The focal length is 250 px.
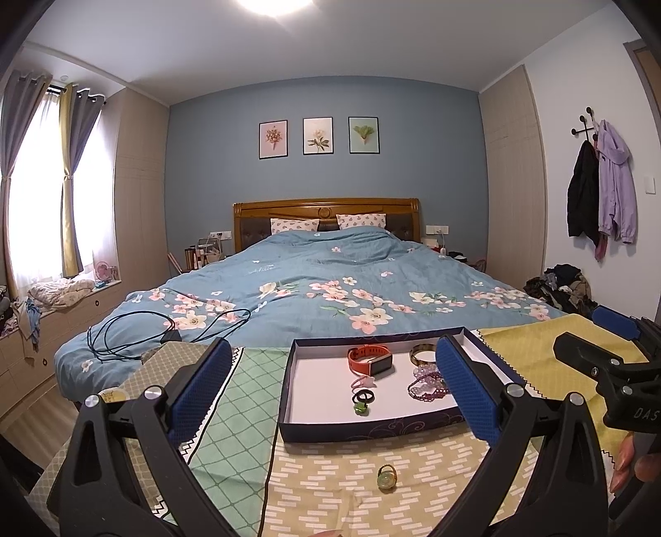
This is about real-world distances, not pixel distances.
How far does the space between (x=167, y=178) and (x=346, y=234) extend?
7.094 feet

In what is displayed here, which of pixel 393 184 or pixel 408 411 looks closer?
pixel 408 411

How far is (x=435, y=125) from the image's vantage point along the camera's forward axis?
7.247 ft

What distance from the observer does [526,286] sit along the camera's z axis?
1.527 meters

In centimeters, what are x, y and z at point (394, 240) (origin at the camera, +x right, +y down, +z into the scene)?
(48.9, -20.7, 201.0)

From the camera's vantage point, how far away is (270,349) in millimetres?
403

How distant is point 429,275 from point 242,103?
97.96 inches

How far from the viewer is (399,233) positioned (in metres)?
2.290

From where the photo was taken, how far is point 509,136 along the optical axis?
177.0cm

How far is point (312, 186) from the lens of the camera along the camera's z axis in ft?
7.743

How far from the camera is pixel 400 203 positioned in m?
2.312

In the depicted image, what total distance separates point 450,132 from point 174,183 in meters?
3.059

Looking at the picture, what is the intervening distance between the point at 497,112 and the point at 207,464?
9.944 feet

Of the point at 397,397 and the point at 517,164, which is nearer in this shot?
the point at 397,397

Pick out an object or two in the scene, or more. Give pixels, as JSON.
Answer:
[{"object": "ring", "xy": [386, 482]}, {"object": "cloth", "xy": [331, 496]}]

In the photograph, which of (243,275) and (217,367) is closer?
(217,367)

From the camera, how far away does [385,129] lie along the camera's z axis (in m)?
2.237

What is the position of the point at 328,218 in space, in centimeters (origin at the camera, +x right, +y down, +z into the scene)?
(-4.5, -43.6, 229.2)
